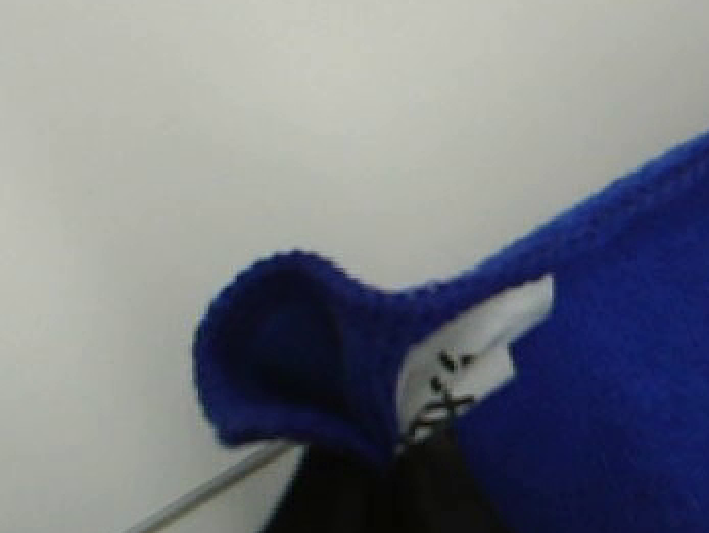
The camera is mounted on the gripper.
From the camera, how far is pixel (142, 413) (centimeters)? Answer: 24.1 centimeters
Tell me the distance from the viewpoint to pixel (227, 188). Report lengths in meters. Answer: 0.269 meters
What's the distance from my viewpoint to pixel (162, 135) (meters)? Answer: 0.278 meters
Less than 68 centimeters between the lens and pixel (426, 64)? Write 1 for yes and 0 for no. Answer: 1
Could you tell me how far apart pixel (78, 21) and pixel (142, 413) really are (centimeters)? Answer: 12.6 centimeters
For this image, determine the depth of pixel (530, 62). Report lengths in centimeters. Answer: 28.6 centimeters
